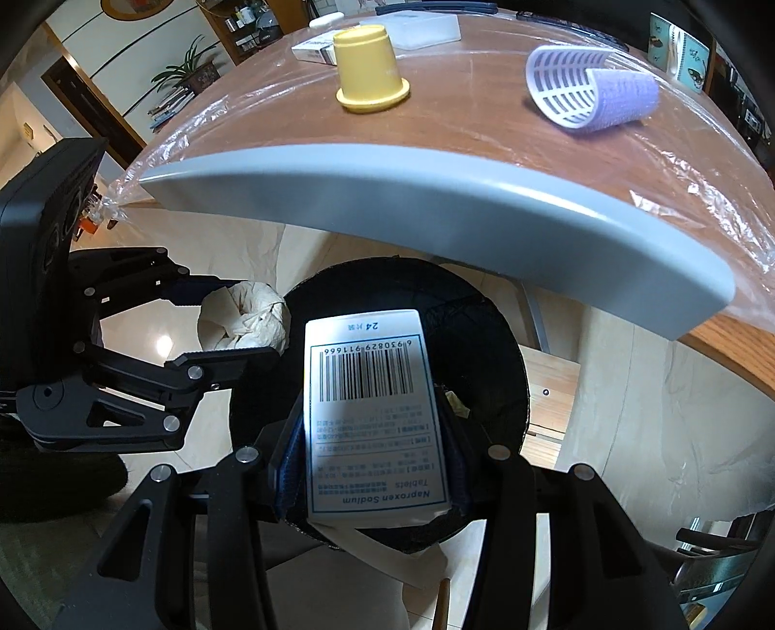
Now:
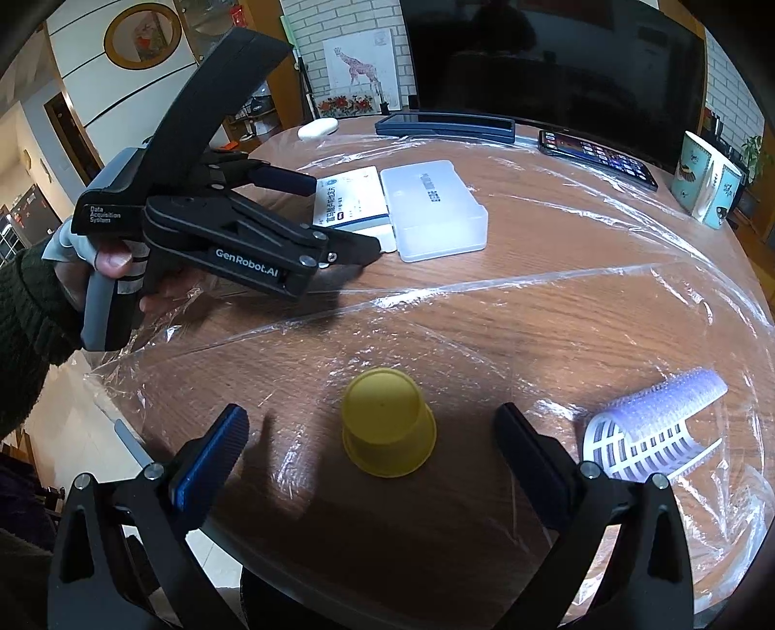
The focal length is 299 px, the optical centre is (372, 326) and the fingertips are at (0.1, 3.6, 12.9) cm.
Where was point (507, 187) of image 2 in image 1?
[479, 27]
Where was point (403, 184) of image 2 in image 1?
[392, 21]
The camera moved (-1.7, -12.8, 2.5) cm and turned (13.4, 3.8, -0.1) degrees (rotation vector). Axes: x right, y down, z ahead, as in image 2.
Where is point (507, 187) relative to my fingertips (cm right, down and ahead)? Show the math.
Match in image 1: (479, 27)
Lens distortion: too large to triangulate
Depth ≈ 19.9 cm
Right of the camera ≈ 10.6 cm
Down from the camera ≈ -10.9 cm
Offset = (right, down, depth) - fingertips = (10.6, -10.9, 19.9) - (0.1, 3.6, 12.9) = (10.5, -14.5, 7.0) cm
Between the fingers? no
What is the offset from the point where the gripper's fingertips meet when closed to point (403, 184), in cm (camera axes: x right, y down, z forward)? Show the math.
Match in image 1: (392, 21)
Lens distortion: too large to triangulate
Depth ≈ 17.8 cm
Right of the camera ≈ 2.0 cm
Down from the camera ≈ -9.2 cm
Offset = (right, down, depth) - fingertips = (2.0, -9.2, 17.8) - (0.1, 3.6, 12.9) = (1.9, -12.8, 4.9) cm
Between the fingers? no
